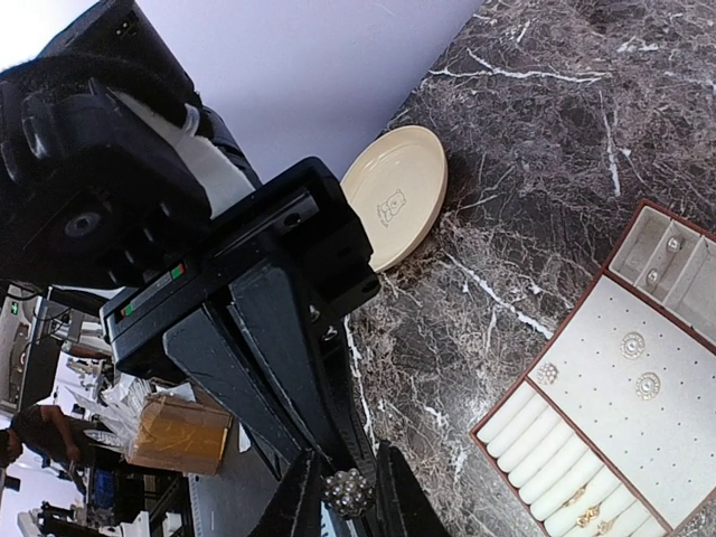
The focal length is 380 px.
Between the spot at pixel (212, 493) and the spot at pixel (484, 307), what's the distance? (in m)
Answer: about 0.563 m
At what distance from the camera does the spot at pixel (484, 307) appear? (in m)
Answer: about 0.314 m
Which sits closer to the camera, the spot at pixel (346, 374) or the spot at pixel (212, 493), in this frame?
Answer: the spot at pixel (346, 374)
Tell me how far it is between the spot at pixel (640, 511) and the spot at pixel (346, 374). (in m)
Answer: about 0.196 m
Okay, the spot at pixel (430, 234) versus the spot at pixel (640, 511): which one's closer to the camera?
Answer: the spot at pixel (640, 511)
